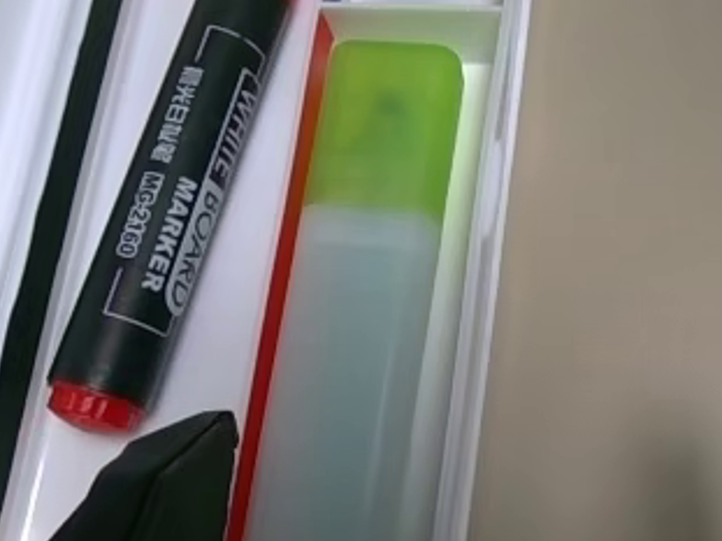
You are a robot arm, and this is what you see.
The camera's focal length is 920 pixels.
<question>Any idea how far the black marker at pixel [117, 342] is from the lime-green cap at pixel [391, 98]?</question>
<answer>67 millimeters</answer>
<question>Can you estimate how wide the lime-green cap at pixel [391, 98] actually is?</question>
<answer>25 millimeters</answer>
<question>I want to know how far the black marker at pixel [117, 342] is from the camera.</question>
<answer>161 millimeters</answer>
